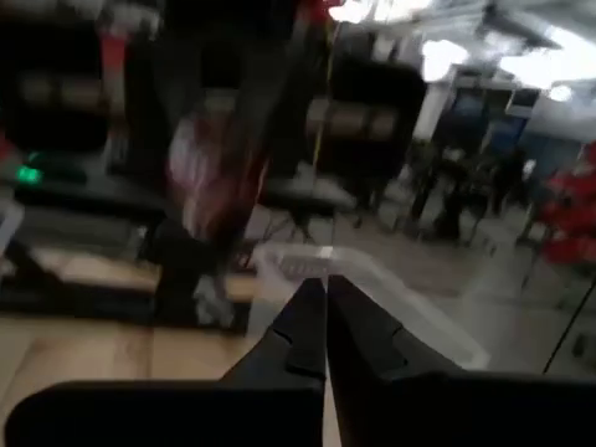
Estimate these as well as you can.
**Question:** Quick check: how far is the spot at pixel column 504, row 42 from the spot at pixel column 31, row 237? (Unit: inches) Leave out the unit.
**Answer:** 211

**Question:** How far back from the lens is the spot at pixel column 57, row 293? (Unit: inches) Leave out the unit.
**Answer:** 20

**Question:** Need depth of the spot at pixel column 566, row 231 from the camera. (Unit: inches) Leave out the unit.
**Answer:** 146

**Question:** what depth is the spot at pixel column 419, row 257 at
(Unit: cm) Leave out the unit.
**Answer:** 405

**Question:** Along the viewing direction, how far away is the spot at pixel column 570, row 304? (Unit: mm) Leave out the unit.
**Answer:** 3812

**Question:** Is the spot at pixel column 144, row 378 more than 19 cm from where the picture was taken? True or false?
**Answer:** true

